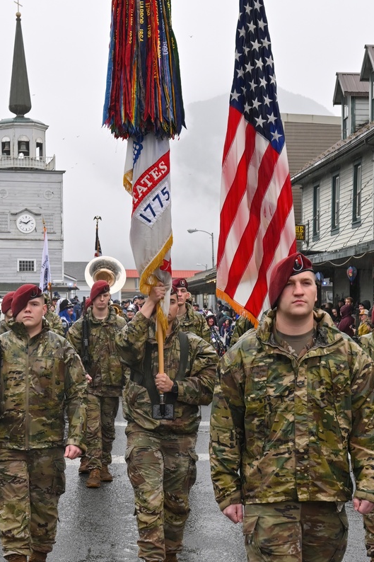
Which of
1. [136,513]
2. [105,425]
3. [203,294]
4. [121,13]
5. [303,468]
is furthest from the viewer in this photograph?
[203,294]

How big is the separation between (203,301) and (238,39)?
1974 inches

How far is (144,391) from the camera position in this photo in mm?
6545

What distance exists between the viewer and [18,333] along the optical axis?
6.54 meters

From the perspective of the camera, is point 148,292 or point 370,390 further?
point 148,292

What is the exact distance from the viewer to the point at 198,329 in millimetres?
8392

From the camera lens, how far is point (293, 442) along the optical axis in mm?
4357

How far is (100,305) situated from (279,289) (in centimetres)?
600

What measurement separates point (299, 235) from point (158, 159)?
25298mm

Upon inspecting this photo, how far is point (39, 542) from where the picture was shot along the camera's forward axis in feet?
20.9

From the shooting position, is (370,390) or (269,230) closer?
(370,390)

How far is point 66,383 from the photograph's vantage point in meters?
6.54

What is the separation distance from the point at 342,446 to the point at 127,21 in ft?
13.8

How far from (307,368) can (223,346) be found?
22.9m

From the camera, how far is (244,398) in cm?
445

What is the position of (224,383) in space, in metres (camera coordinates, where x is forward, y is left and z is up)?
(4.45, -0.17, -0.46)

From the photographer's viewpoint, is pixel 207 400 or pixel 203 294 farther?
pixel 203 294

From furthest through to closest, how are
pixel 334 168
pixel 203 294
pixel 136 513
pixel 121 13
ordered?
pixel 203 294 → pixel 334 168 → pixel 121 13 → pixel 136 513

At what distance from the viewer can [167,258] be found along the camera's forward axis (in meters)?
7.08

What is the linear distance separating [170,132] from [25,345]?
82.1 inches

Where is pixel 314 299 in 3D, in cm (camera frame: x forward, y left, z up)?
(441, -57, -8)

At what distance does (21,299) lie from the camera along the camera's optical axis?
6.39 m

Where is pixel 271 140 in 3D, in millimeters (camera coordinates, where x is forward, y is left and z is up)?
(8149, -692, 1155)
